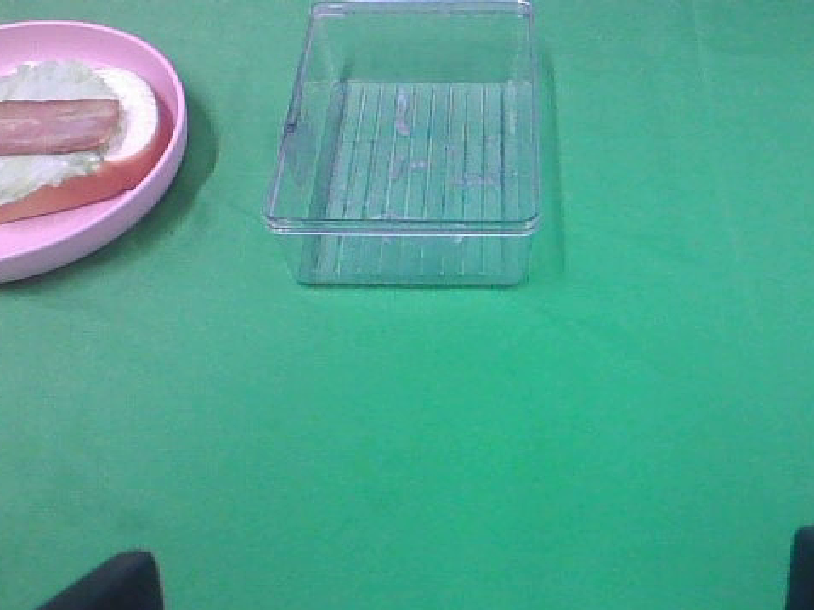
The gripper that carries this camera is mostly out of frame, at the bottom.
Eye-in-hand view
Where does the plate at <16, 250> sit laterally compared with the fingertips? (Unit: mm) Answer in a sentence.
The side-to-side move that centers the gripper on the plate at <16, 250> is 215 millimetres left.

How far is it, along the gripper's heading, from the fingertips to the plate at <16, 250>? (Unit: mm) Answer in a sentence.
The fingertips would come level with the plate at <16, 250> after a forward move of 322 millimetres.

